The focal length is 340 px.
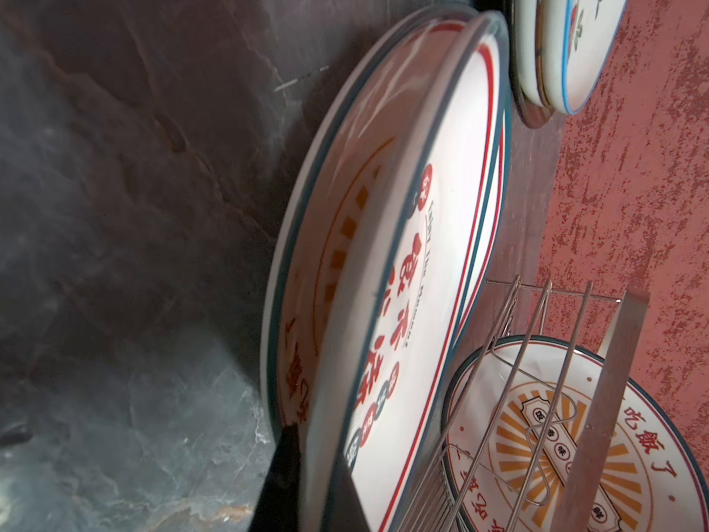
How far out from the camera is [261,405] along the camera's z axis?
0.433 feet

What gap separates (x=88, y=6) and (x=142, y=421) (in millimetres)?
96

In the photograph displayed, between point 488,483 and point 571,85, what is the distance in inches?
10.81

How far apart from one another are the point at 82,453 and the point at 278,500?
0.182 ft

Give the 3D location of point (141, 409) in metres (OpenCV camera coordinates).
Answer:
(-0.061, 0.038, 0.090)

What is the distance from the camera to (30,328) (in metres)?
0.063

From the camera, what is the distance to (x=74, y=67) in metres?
0.057

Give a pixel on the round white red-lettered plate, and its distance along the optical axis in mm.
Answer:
(454, 186), 183 mm

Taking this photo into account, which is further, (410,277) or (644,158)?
(644,158)

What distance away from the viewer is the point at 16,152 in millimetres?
54

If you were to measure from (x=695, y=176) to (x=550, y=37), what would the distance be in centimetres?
42.5

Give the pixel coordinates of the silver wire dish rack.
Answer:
(606, 394)

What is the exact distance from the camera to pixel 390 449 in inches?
7.26

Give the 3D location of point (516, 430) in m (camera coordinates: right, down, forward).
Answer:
(0.129, 0.125, 0.303)

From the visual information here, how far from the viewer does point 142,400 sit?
0.089 meters

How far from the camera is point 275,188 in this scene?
0.349 feet

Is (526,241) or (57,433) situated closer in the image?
(57,433)

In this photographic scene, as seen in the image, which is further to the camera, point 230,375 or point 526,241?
point 526,241

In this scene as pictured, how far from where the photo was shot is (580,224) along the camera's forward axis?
1.850ft
